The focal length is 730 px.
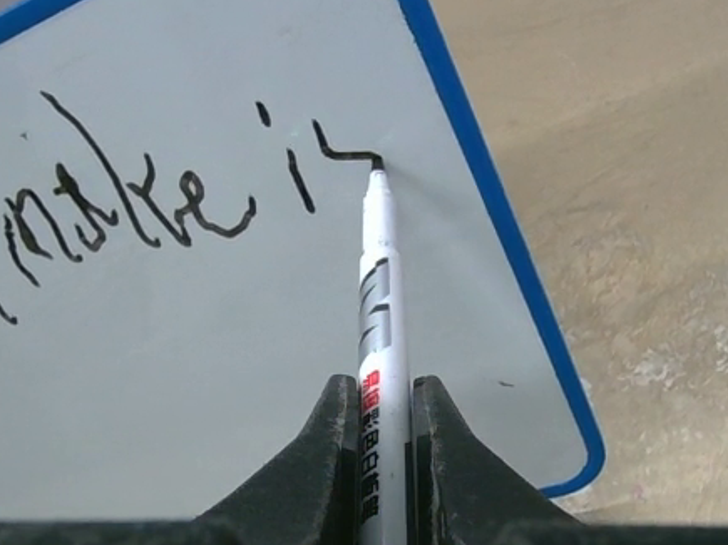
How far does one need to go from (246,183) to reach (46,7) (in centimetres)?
6.0

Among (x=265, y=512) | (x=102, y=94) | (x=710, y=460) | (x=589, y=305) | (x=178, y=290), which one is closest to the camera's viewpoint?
(x=265, y=512)

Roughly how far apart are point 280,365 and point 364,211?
73 millimetres

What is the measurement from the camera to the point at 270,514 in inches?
3.35

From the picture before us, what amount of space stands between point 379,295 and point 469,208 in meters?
0.046

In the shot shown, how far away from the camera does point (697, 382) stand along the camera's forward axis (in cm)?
26.9

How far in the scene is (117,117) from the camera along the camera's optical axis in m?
0.187

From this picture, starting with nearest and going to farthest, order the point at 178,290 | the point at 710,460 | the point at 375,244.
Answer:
1. the point at 375,244
2. the point at 178,290
3. the point at 710,460

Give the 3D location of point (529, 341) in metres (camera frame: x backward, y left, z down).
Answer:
(-0.210, -0.048, 0.020)

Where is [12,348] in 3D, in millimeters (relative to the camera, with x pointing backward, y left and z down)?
(-239, 114, 25)

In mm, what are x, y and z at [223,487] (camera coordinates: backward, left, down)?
(-265, 52, 79)

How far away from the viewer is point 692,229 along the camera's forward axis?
0.303m

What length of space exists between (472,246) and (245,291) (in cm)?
6.8

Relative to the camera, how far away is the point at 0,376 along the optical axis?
24.7cm

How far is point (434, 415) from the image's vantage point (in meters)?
0.123

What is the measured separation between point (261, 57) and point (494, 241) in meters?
0.074

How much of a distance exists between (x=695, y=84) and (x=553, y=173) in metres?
0.078

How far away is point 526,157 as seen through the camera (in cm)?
36.9

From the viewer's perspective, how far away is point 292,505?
0.087m

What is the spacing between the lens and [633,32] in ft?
1.247

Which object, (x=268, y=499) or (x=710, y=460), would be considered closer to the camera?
(x=268, y=499)

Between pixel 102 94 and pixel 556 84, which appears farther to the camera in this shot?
pixel 556 84

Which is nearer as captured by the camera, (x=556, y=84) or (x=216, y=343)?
(x=216, y=343)
